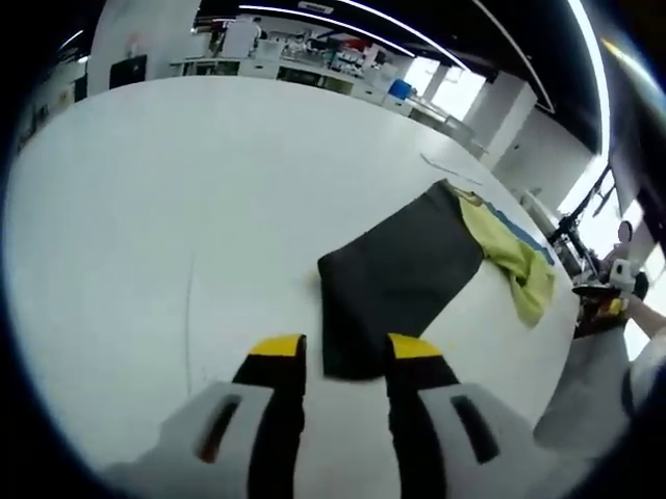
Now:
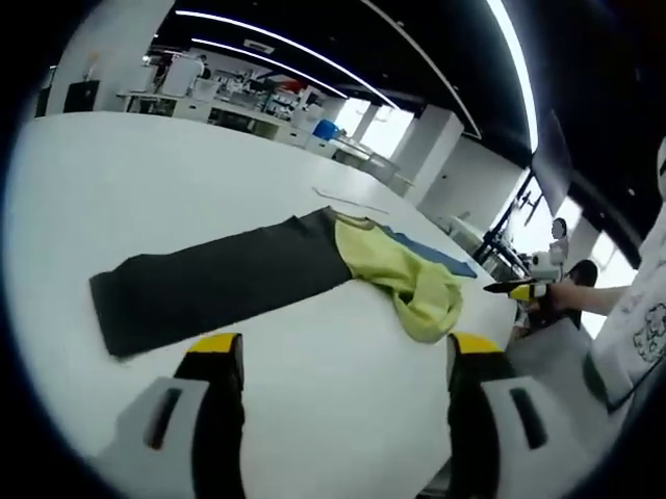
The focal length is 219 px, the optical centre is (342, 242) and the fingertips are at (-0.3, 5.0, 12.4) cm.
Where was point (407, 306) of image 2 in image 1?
[522, 290]
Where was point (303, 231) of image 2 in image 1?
[435, 206]
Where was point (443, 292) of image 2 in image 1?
[545, 282]
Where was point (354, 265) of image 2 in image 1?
[485, 246]
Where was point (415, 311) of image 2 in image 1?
[528, 296]
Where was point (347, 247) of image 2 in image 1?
[474, 226]
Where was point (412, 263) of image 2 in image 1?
[525, 250]
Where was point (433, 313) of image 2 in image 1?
[540, 301]
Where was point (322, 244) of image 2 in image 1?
[454, 222]
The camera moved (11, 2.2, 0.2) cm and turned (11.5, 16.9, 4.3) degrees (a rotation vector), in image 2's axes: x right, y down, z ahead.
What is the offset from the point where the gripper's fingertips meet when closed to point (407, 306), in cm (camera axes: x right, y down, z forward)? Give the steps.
Match in image 1: (522, 290)
Lens distortion: too large to triangulate
Depth by eye: about 29.8 cm
Right of the camera: about 9.3 cm
Down from the camera: about 9.3 cm
Offset = (right, down, depth) - fingertips = (9.3, 9.3, 29.8) - (-0.3, 5.0, 12.4) = (9.6, 4.3, 17.4) cm
If I closed now, would that point be between the fingertips? no
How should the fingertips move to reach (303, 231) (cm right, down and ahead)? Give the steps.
Match in image 1: (435, 206)
Lens distortion: too large to triangulate
Depth by eye: about 35.9 cm
Right of the camera: about -6.6 cm
Down from the camera: about -1.8 cm
Offset = (right, down, depth) - fingertips = (-6.6, -1.8, 35.9) - (-0.3, 5.0, 12.4) = (-6.3, -6.8, 23.5) cm
If I closed now, would that point be between the fingertips? no
